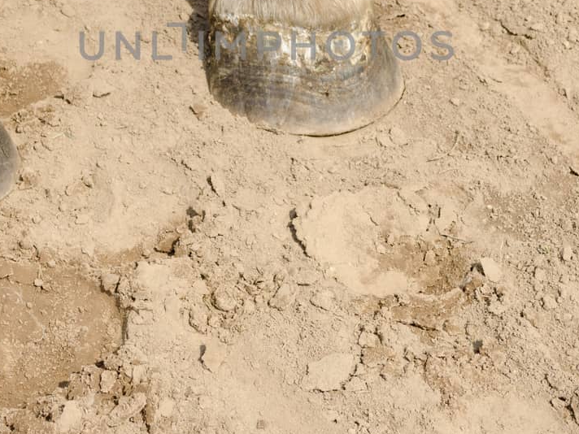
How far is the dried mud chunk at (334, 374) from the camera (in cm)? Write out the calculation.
Endpoints: (307, 369), (355, 369)
Real size ≈ 9.3 cm
Size in the image = 355 - 307 = 48 px
Focal length ≈ 1270 px
Depth = focal length · real size / size in the image = 1270 · 9.3 / 48 = 246.1 cm
